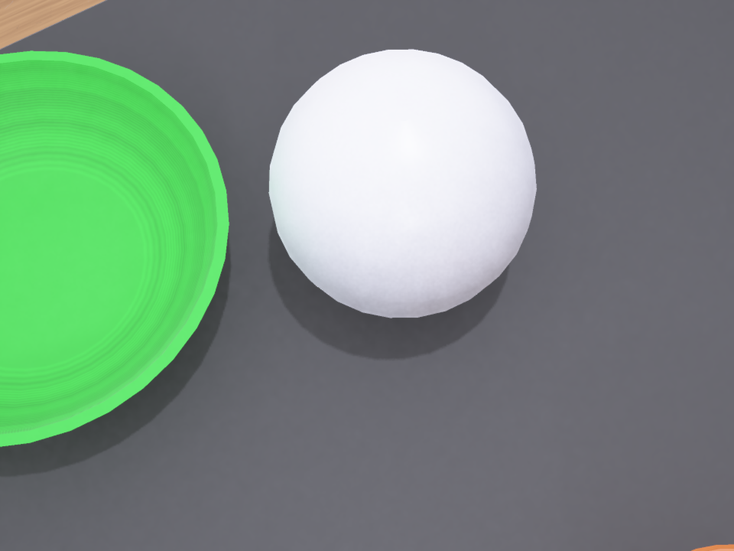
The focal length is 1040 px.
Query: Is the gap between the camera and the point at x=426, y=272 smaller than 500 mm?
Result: yes
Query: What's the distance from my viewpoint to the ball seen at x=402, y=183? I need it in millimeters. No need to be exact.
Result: 233
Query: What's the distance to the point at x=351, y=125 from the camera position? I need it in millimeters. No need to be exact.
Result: 237
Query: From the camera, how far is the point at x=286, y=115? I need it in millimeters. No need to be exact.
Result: 315
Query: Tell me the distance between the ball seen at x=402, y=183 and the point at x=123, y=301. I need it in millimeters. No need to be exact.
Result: 97
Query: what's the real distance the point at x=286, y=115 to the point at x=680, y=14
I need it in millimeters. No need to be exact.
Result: 127
